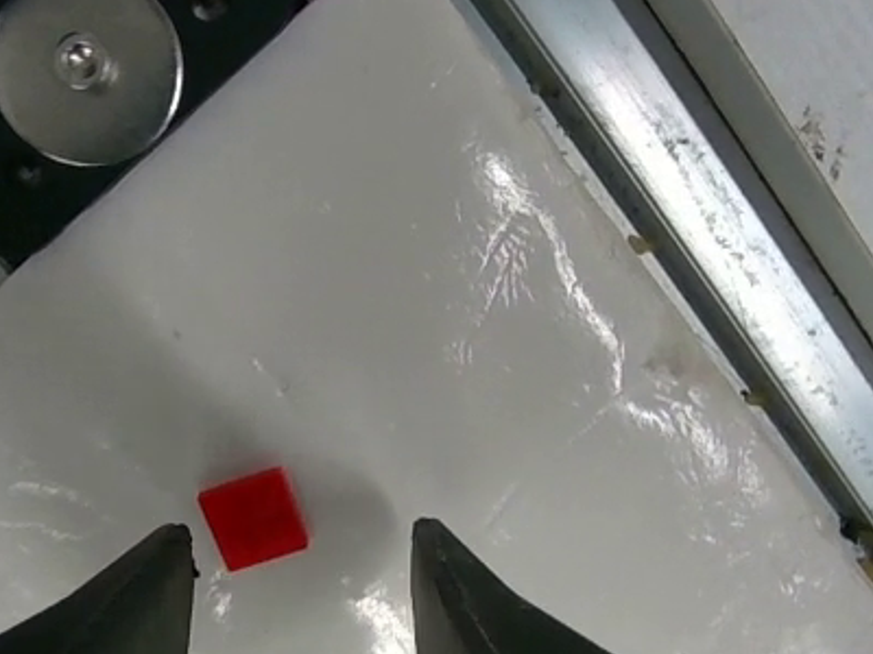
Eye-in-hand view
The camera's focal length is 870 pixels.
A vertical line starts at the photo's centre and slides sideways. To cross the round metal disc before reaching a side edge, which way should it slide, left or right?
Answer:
left
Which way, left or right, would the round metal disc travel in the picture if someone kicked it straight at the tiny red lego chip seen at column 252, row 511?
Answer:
right
